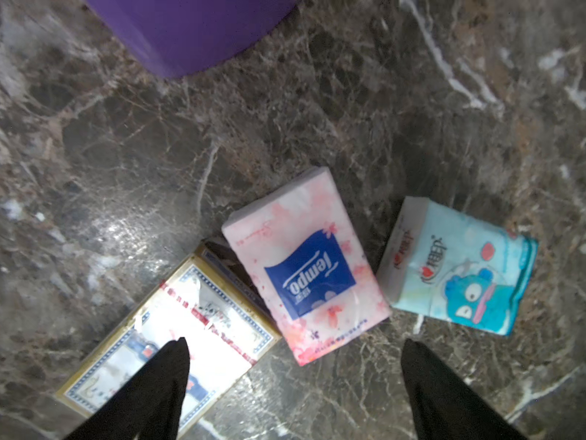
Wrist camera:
Checking: how far is the spot at <273, 414> from my camera right now (mm)? Return JSON.
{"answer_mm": 154}
Checking: how far is the spot at <243, 91> from my camera right now (mm)? Return JSON.
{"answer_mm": 118}
Checking: how far is the spot at <286, 259> from my camera right now (mm)? Return JSON.
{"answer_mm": 105}
Checking: how far is the spot at <247, 287> from my camera right now (mm)? Return JSON.
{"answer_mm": 130}
Checking: how far is the spot at <539, 37> from my camera right now (mm)? Return JSON.
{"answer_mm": 130}
Checking: how far is the spot at <160, 374> from my camera right now (mm)? Return JSON.
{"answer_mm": 74}
From this vantage point, how far off is the spot at <368, 257> (mm)? Return JSON.
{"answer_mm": 142}
